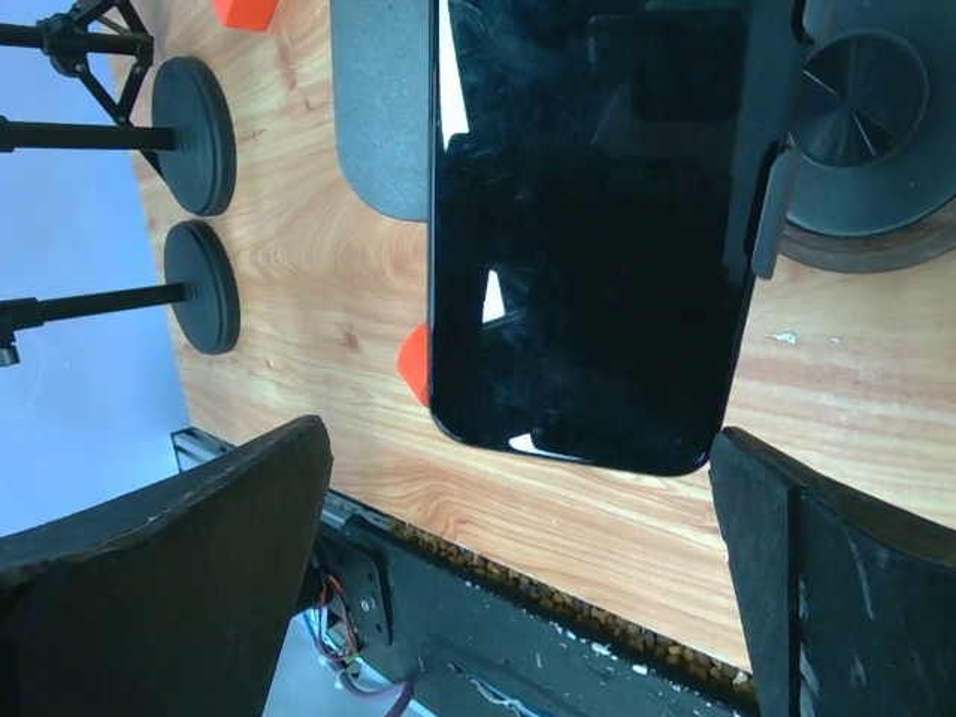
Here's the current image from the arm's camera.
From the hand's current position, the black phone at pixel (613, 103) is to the right.
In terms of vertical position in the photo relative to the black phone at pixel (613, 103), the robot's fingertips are further down.
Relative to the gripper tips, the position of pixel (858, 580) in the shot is lower.
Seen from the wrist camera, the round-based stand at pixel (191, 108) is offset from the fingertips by 24 cm left.
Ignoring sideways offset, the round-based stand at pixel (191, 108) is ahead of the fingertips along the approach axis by 33 cm.
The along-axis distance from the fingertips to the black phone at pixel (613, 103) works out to 3 cm.
